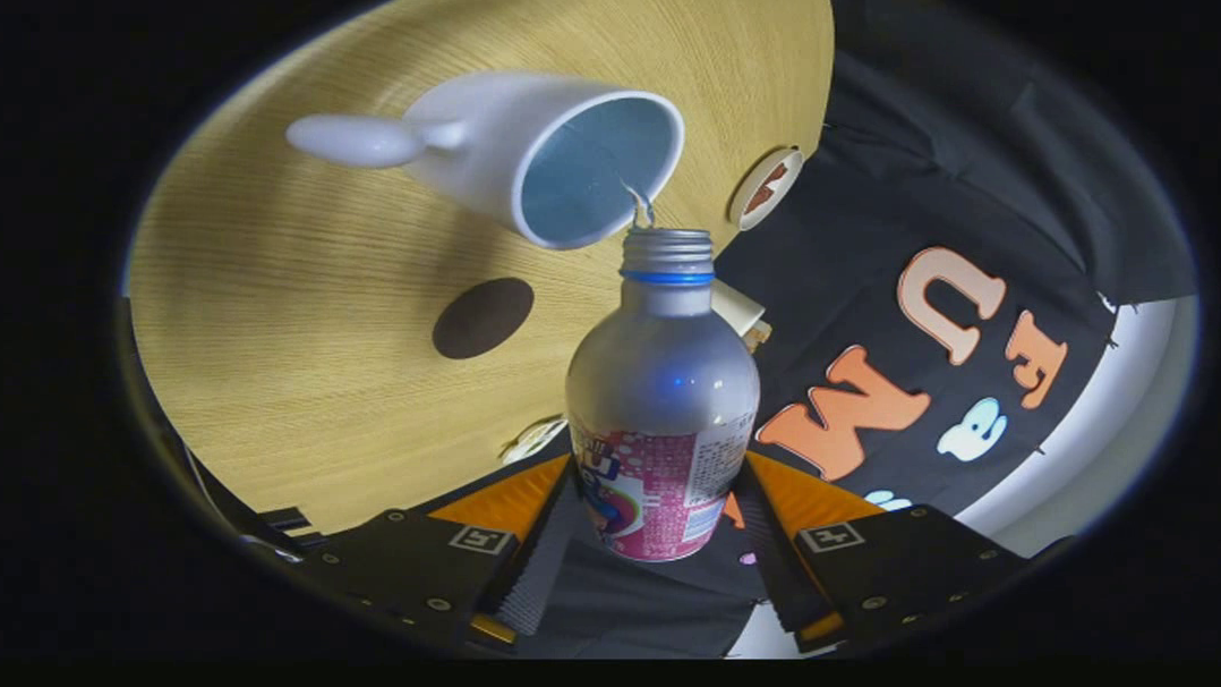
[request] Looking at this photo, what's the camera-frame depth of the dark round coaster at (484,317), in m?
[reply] Approx. 0.285 m.
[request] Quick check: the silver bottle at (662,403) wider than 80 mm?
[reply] No.
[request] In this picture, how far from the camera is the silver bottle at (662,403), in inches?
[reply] Approx. 3.9 in.
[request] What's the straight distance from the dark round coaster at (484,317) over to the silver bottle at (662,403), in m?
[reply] Approx. 0.235 m.
